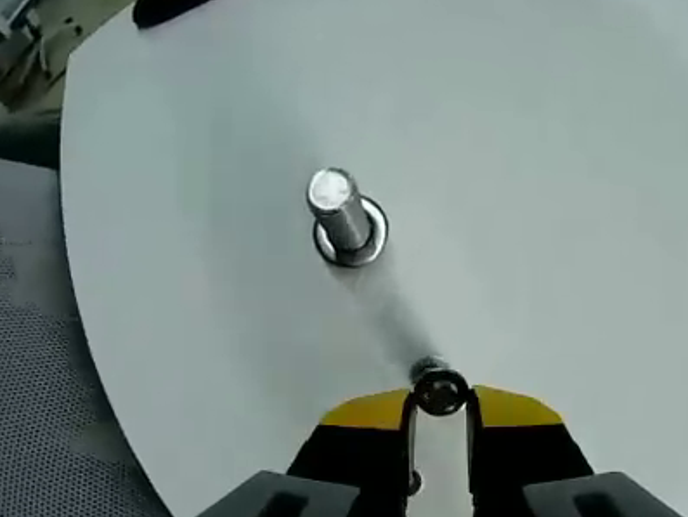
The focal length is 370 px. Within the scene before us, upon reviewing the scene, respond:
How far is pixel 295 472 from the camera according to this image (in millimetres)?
75

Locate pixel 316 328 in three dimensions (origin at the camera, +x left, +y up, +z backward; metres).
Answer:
(0.015, -0.037, -0.193)

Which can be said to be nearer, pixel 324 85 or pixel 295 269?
pixel 295 269

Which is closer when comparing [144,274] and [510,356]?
[510,356]

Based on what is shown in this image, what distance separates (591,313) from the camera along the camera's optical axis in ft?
0.554

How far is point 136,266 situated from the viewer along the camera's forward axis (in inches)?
8.63

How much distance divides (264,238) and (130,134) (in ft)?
0.521

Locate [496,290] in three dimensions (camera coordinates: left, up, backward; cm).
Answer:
(-8.0, -1.8, -18.1)

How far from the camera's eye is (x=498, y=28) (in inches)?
8.56

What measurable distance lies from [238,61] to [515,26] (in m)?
0.216

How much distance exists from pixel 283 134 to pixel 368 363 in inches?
5.74

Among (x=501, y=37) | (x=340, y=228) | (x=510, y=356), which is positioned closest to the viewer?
(x=340, y=228)

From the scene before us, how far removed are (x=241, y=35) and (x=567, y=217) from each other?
0.278 m

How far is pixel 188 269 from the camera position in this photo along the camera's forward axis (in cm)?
21.2

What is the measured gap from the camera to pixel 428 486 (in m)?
0.165

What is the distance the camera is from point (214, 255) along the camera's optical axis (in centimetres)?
21.1

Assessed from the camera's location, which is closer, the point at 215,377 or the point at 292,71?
the point at 215,377

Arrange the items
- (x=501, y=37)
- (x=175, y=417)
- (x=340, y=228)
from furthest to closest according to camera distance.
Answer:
(x=501, y=37) → (x=175, y=417) → (x=340, y=228)

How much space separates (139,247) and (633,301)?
1.035ft

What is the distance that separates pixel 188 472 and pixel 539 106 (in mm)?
328

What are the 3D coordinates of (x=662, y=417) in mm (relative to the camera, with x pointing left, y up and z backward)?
(-187, -107, -145)

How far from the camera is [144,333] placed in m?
0.208

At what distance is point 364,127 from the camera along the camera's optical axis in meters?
0.213
